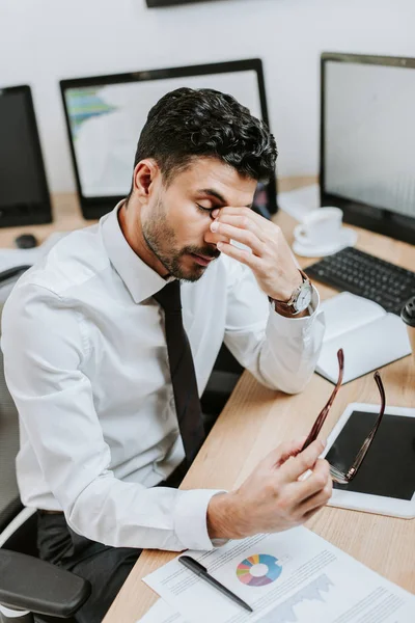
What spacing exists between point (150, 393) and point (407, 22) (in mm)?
1260

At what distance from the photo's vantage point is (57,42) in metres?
2.11

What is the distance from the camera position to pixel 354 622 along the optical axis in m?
0.85

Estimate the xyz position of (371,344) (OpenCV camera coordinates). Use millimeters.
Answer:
(337, 67, 1405)

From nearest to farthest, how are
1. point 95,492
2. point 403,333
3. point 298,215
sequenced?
1. point 95,492
2. point 403,333
3. point 298,215

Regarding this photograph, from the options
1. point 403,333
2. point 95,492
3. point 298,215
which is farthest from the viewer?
point 298,215

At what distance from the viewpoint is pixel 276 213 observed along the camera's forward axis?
6.63 ft

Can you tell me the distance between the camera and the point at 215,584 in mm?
918

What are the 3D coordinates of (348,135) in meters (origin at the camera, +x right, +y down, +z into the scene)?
(0.37, -0.46, 1.81)

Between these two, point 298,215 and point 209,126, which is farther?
point 298,215

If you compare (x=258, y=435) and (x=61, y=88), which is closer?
(x=258, y=435)

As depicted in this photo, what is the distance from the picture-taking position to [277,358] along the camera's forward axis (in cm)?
129

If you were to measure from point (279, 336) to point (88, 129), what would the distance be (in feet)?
3.32

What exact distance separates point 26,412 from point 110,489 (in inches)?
7.2

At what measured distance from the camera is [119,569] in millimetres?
1186

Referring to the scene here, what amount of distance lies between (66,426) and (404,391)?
2.00 feet

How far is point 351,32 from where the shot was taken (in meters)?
1.91

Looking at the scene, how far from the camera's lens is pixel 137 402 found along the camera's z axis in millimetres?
1286

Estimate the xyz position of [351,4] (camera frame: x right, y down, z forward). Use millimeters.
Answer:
(393, -838, 1876)

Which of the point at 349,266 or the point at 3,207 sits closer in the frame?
the point at 349,266

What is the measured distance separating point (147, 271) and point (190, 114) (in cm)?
28

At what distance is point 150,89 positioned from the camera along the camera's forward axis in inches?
75.8

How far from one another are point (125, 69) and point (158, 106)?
3.36 feet
